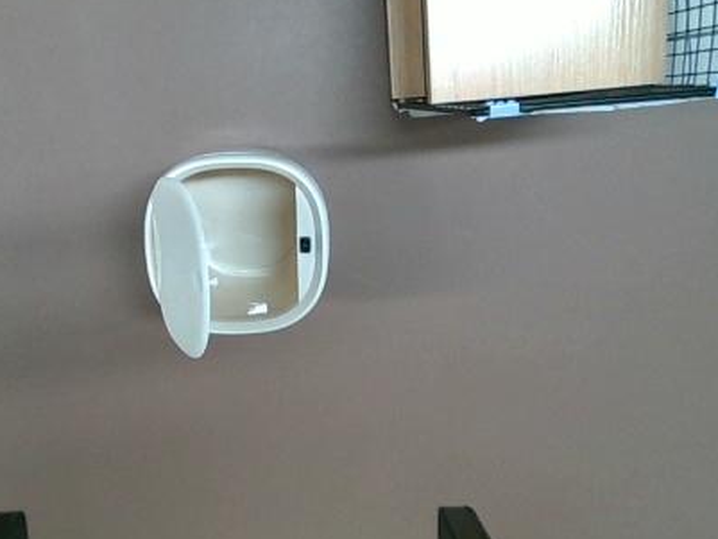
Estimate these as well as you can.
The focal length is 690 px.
Along its longest axis, how long is the lid @ (181, 253)?
Roughly 0.122m at its longest.
Estimate depth: the lid @ (181, 253).
About 0.489m.
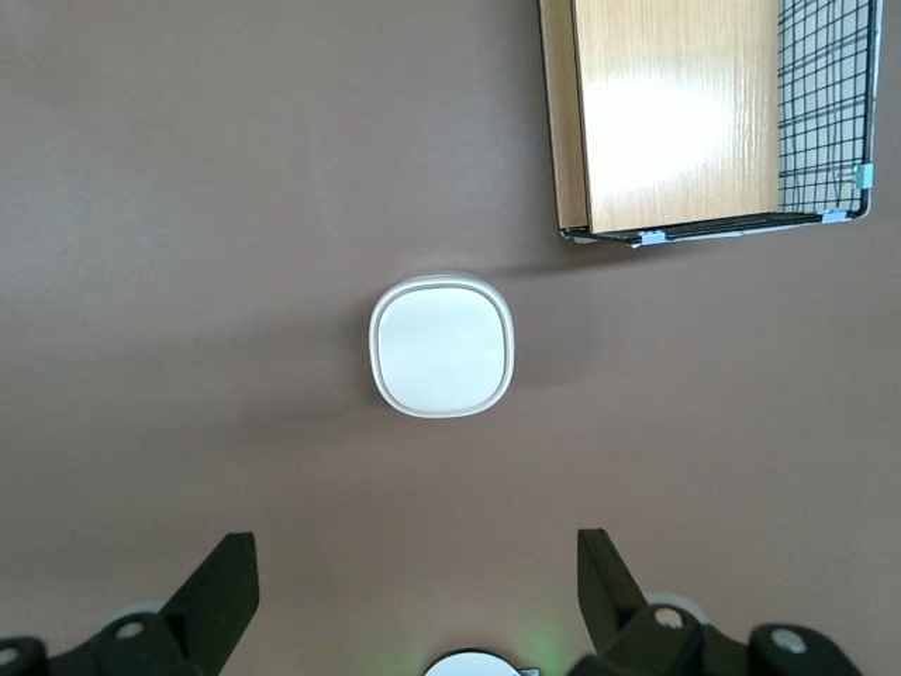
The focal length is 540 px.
Estimate depth: the lid @ (442, 327).
About 0.492m.
